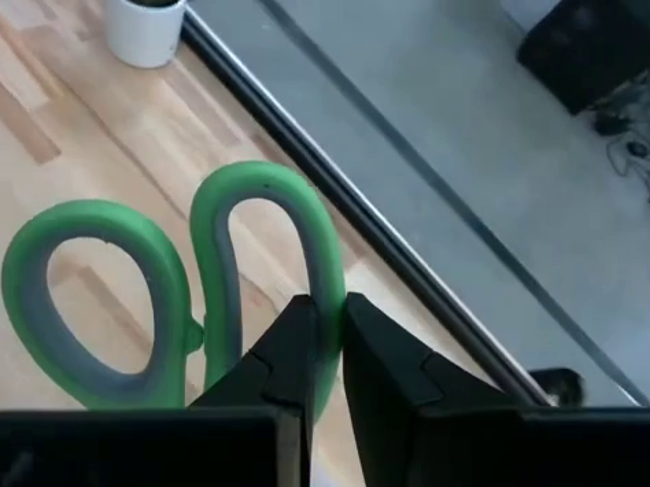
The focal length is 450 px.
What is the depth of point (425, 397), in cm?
6.1
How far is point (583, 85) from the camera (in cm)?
234.8
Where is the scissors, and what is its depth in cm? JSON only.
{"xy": [109, 390], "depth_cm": 10.5}
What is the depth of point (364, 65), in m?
1.992
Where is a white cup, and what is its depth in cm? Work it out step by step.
Pixel: (141, 26)
Opposite edges: (106, 34), (178, 34)
Size in the image = 178 - 106 = 72 px
True size ≈ 7.1 cm
Depth = focal length * true size / size in the image = 450 * 7.1 / 72 = 44.4 cm
